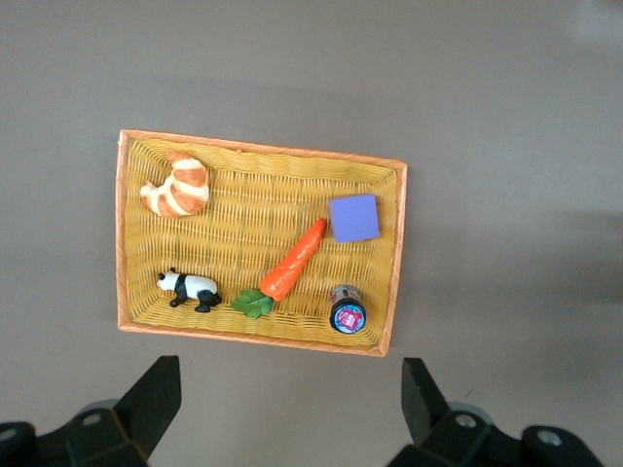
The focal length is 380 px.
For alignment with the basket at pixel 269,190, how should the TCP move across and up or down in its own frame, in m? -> It's 0.060m to the left and 0.098m up in the gripper's frame.
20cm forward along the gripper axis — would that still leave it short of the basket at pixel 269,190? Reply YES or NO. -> YES
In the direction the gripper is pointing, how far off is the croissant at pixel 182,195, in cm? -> I'd say 36.8cm.
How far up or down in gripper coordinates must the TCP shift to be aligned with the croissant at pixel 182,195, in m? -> It's 0.090m up in the gripper's frame.
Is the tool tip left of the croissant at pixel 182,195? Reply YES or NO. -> NO
